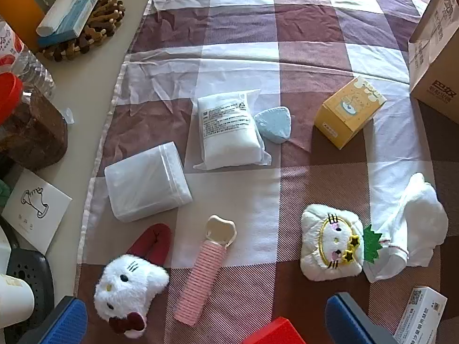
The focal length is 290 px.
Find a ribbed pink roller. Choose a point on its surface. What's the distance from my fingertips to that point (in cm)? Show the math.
Where the fingertips would meet: pixel (206, 287), depth ≈ 13.1 cm
Ribbed pink roller: pixel (203, 275), depth ≈ 28.0 cm
Ahead = object depth − fingertip depth = 28.0 − 13.1 = 14.9 cm
Right of the fingertips ≈ -0.4 cm
Down from the fingertips ≈ 2.7 cm
Total distance = √(ahead² + right² + down²) = √(14.9² + (-0.4)² + 2.7²) = 15.1 cm
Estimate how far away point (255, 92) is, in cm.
33.2
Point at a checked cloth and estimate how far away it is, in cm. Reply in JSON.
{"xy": [248, 39], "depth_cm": 35.7}
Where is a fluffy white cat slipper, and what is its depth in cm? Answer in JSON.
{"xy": [130, 279], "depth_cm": 24.3}
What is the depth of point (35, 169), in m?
0.331
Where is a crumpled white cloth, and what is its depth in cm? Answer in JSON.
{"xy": [415, 223], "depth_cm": 25.1}
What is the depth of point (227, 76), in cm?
34.2
